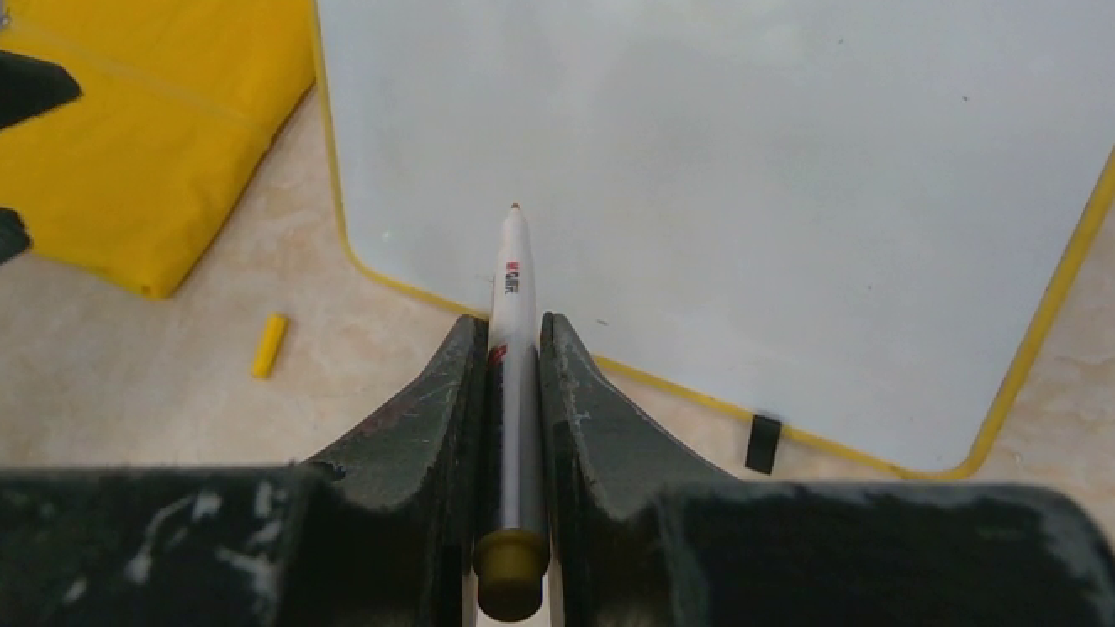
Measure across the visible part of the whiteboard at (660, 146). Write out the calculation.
True size ≈ 34.1 cm
Edge pixels: (333, 146), (1112, 146)
Size in pixels = 1112 - 333 = 779 px
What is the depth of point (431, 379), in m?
0.105
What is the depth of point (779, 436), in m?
0.339
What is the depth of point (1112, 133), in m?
0.230
